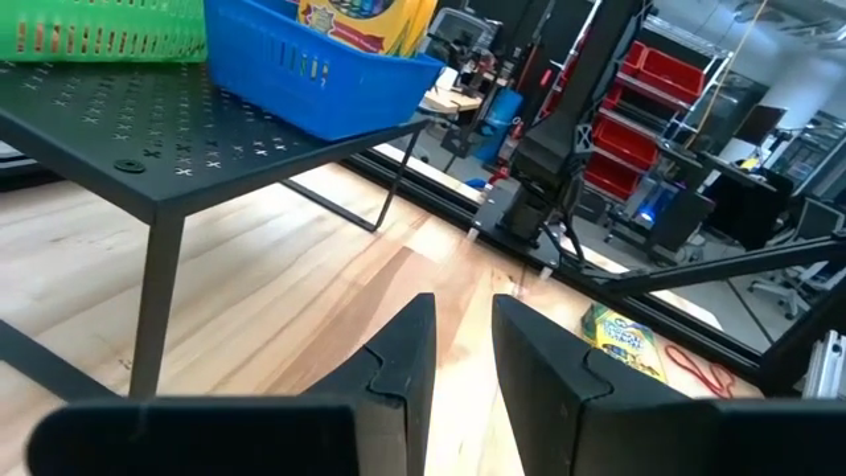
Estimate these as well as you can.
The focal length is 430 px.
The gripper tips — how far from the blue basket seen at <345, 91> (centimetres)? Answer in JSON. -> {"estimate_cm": 17.1}
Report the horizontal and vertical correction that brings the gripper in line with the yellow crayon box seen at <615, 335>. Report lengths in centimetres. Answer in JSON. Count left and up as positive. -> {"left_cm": -18.8, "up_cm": -19.0}
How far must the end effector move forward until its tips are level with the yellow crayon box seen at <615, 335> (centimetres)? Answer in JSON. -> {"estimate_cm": 29.3}
